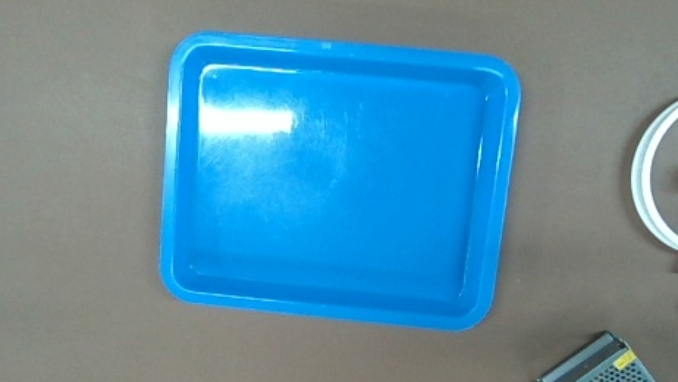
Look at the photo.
- Please check if the blue tray's width goes beyond 200mm.
- Yes
- Estimate the camera's range to the blue tray. Report lengths in millimetres.
- Around 577mm
